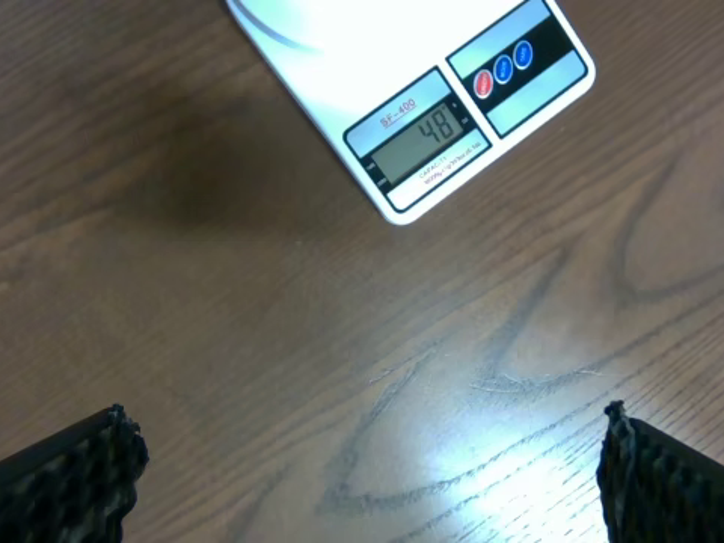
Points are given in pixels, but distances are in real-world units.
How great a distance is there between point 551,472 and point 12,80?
391mm

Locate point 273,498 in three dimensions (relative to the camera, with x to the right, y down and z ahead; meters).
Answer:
(-0.050, 0.130, 0.280)

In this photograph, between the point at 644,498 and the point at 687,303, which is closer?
the point at 644,498

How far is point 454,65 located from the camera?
10.72 inches

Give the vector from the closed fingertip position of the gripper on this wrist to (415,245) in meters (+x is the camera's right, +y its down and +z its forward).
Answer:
(0.030, -0.049, 0.193)

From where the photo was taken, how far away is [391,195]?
0.894 feet

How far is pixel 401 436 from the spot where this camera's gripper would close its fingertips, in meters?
0.199

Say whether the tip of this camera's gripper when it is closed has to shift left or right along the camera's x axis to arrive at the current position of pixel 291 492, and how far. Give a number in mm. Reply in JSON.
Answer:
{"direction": "left", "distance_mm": 42}

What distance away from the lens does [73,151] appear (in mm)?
289

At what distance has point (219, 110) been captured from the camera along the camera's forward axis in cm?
29.1

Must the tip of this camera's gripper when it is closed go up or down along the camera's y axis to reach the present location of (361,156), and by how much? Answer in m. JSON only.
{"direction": "up", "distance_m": 0.097}

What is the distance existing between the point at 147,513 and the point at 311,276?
0.164 m

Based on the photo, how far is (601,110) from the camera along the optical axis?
0.961 feet

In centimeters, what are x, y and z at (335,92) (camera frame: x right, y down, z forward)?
(-1.4, -9.8, 26.9)

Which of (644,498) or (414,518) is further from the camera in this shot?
(414,518)

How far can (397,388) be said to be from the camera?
0.284 meters

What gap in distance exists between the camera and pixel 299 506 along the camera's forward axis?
0.919 ft

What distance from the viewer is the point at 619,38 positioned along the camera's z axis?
0.969 ft

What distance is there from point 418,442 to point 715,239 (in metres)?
0.218

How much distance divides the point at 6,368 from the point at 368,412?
208 millimetres

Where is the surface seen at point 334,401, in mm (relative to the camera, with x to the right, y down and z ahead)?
(-16, 75, 283)

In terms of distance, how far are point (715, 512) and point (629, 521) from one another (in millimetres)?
24

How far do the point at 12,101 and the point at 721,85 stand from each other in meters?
0.428

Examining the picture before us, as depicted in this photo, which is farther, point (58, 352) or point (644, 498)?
point (58, 352)

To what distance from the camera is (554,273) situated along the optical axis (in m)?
0.288
